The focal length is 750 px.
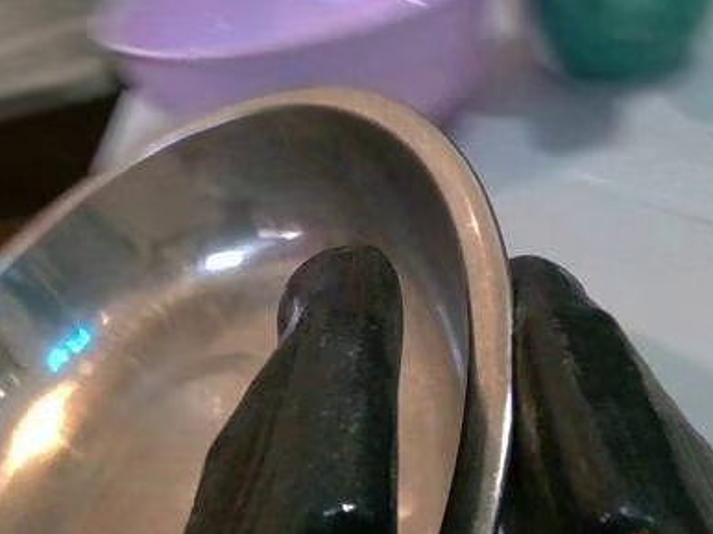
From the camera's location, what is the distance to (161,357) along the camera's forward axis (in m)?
0.18

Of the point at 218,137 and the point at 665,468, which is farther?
the point at 218,137

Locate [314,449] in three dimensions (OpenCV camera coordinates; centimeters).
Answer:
(-0.3, 1.5, 6.2)

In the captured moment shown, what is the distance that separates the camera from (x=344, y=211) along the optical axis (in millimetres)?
160

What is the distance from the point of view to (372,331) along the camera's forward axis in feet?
0.25

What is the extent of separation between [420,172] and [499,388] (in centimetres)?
5.0

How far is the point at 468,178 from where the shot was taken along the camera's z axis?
104 mm

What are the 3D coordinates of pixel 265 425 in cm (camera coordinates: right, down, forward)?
(-0.8, 1.4, 6.7)

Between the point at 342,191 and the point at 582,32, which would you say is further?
the point at 582,32

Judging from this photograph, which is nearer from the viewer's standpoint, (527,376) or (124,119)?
(527,376)

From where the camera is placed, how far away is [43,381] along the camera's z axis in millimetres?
184

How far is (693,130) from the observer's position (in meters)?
0.22

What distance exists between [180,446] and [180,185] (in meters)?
0.06

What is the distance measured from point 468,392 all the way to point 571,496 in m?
0.02

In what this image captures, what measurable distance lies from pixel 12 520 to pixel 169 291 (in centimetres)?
6.1

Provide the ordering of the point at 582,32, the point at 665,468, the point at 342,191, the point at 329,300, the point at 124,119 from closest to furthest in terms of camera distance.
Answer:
the point at 665,468 → the point at 329,300 → the point at 342,191 → the point at 582,32 → the point at 124,119

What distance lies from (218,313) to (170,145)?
0.134ft

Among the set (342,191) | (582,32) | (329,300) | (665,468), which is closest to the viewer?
(665,468)

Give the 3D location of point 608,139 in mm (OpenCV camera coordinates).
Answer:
(79, -40, 230)

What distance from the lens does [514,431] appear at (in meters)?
0.07

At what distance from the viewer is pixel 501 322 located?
0.08m

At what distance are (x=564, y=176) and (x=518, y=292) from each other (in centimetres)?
14.7

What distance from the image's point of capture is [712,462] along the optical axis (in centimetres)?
6.4
